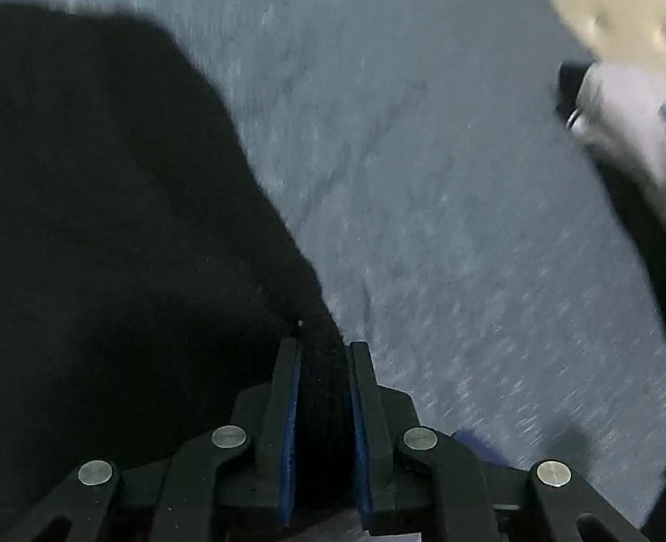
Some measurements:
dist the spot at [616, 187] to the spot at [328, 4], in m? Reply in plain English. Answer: Measured point to point, the spot at [616, 187] and the spot at [328, 4] are 0.379 m apart.
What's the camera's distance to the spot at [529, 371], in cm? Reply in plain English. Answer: Seen from the camera, the spot at [529, 371] lies at a depth of 28.4 cm.
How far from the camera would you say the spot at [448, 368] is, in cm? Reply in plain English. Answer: In this image, the depth of the spot at [448, 368] is roughly 25.9 cm.
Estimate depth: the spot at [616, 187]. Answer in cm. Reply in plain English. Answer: The spot at [616, 187] sits 42.9 cm from the camera.
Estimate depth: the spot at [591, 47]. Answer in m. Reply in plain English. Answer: From the lens, the spot at [591, 47] is about 0.641 m away.
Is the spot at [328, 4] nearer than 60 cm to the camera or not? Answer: yes
